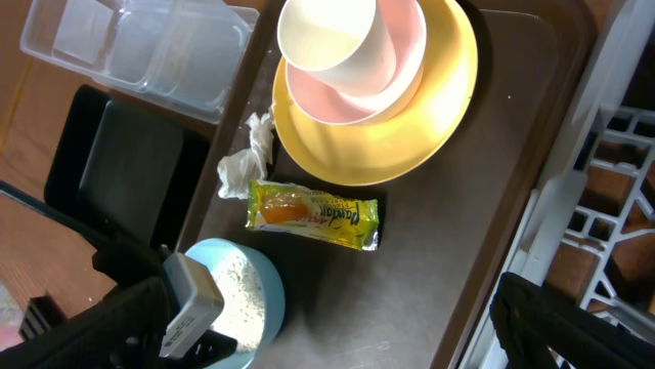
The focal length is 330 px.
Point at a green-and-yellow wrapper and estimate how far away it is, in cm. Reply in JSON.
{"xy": [311, 213], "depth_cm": 30.4}
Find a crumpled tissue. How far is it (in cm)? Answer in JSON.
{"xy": [246, 154], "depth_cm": 33.1}
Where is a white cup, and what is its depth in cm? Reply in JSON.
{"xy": [328, 30], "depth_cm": 23.3}
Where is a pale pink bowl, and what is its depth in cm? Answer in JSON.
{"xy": [402, 62], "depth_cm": 25.0}
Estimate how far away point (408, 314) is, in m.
0.259
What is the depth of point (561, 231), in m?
0.142
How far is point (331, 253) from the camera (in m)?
0.298
